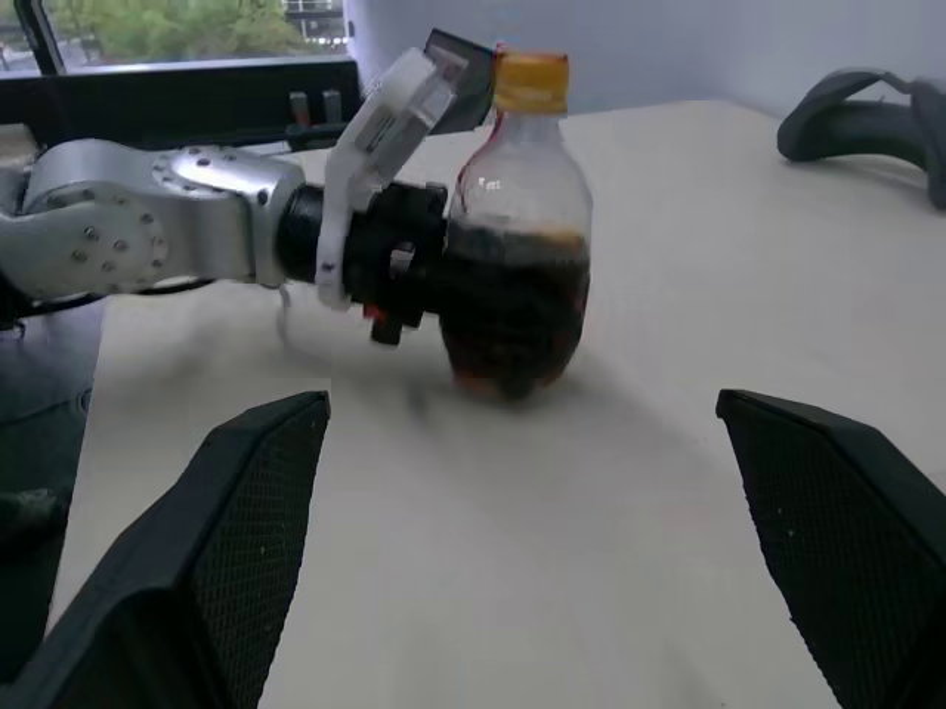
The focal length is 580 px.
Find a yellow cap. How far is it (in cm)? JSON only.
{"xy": [529, 80], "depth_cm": 23.5}
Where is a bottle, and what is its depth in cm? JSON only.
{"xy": [521, 207], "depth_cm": 25.4}
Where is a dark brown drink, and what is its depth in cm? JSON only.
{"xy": [507, 353], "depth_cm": 27.8}
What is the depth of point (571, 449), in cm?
27.8
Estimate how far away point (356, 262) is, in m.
0.267
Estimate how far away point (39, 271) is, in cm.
26.0
